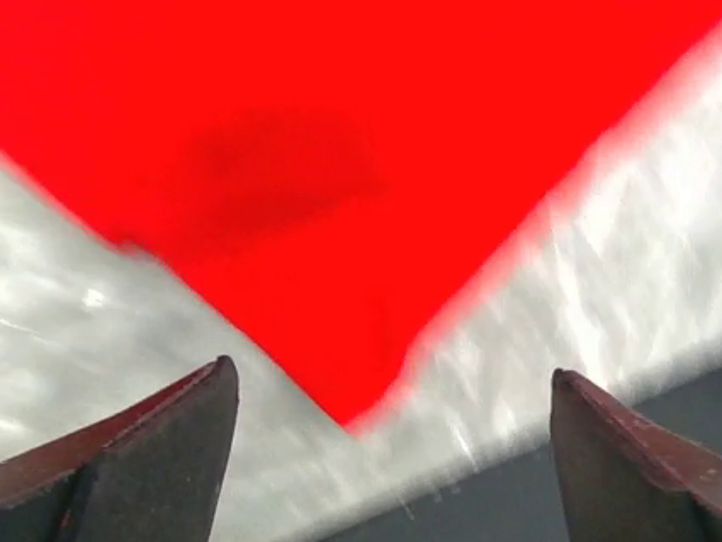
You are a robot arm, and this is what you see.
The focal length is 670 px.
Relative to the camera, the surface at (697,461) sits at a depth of 8.7 cm.
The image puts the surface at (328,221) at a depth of 27.8 cm.
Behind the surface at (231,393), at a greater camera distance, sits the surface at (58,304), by 10.3 cm.
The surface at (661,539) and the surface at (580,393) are 4.6 cm apart.
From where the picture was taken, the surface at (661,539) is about 7.8 cm away.
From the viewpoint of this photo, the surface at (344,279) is 28.6 cm away.
